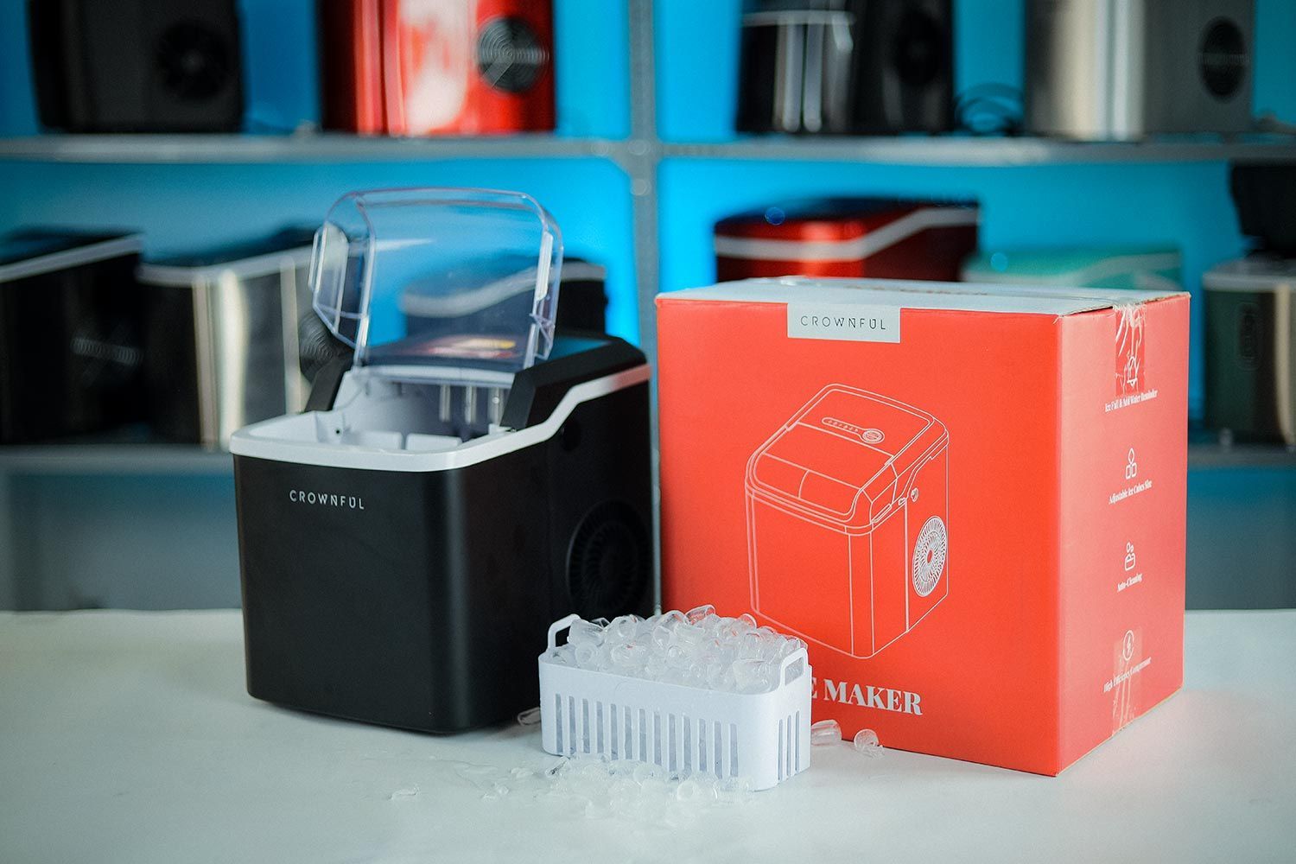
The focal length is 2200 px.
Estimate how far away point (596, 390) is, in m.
1.728
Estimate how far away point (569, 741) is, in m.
1.584
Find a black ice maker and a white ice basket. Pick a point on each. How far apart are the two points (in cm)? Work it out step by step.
Black ice maker: at (441, 473), depth ≈ 158.6 cm
White ice basket: at (679, 719), depth ≈ 153.0 cm
Difference in the image plane ≈ 24.1 cm
Depth difference = 158.6 − 153.0 = 5.6 cm
Straight-line distance = √(difference in the image plane² + depth difference²) = √(24.1² + 5.6²) = 24.7 cm
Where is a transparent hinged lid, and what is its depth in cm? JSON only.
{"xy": [438, 280], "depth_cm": 189.5}
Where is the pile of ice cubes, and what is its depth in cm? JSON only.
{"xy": [679, 649], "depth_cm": 156.3}
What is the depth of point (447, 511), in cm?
159.1
